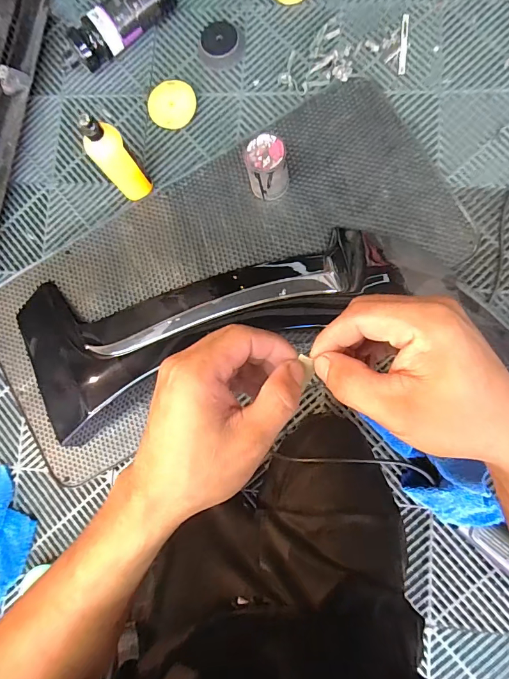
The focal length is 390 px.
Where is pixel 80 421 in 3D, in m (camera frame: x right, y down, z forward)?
(-0.306, 0.143, 0.690)

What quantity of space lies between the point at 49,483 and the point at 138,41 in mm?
934

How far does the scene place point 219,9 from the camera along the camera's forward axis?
0.827 m

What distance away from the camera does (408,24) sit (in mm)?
784

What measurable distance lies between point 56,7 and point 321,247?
797 millimetres

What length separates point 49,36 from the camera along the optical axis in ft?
2.802

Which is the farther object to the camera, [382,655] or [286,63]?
[286,63]

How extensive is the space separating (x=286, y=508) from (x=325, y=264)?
40.8cm

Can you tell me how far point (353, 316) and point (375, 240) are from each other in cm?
55.0

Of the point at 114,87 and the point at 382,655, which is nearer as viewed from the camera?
the point at 382,655

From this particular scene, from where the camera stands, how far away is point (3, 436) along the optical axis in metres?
0.789

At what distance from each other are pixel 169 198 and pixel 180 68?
291 millimetres

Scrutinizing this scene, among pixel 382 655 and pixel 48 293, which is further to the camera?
pixel 48 293

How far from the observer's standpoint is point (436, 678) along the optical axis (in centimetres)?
66.9

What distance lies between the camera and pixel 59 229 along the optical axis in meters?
0.827

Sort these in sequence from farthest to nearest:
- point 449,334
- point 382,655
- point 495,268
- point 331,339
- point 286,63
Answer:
point 286,63
point 495,268
point 382,655
point 331,339
point 449,334

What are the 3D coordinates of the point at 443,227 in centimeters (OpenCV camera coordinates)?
(35.1, -20.9, 73.2)

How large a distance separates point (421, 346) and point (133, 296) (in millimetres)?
676

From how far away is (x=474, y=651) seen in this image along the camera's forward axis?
2.193ft

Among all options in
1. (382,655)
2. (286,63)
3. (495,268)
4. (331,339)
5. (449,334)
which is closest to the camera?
(449,334)

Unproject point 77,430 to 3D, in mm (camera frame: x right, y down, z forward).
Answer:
(-309, 159, 687)

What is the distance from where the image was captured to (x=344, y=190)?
0.756 metres

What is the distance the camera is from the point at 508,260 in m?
0.727
